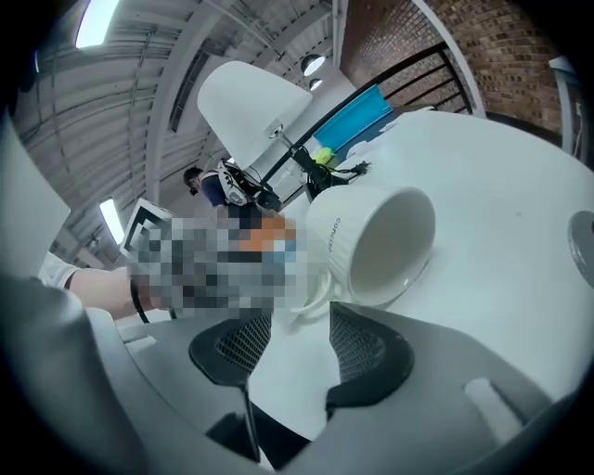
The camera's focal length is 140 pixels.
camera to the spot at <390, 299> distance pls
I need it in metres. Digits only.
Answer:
0.100
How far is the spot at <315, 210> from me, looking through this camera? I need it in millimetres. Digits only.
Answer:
133
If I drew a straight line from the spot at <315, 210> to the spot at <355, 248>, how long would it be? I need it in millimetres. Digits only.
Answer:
70
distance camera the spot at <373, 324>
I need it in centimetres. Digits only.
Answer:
6.2
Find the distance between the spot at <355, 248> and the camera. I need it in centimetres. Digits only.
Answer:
7.2
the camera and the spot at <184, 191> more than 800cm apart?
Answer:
no
